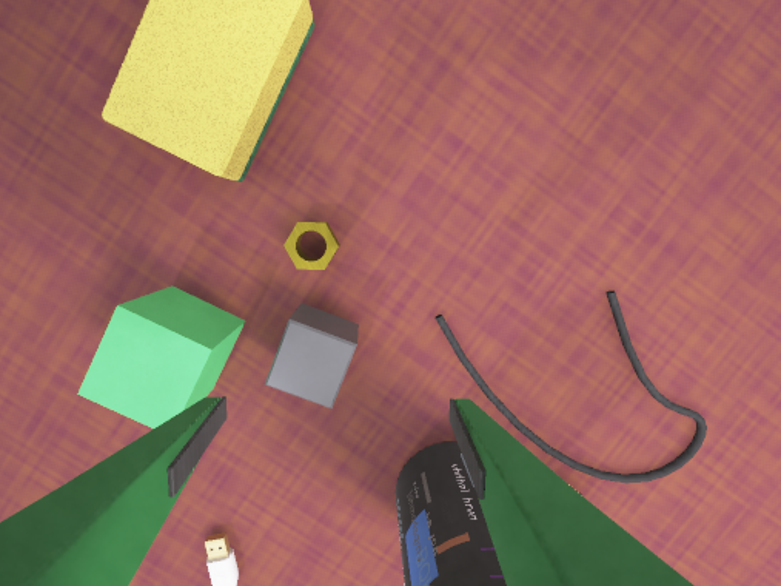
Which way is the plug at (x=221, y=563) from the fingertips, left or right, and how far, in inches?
Close to 3.1 in to the left.
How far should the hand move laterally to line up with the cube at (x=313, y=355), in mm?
About 16 mm to the left, I think.
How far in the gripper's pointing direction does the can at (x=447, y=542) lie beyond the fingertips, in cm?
Around 1.6 cm forward.
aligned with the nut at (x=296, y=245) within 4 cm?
No.
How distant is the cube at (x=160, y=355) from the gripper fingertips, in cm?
Around 9.3 cm, I'd say.
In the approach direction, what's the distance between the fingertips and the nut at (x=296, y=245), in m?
The nut at (x=296, y=245) is 0.075 m ahead.
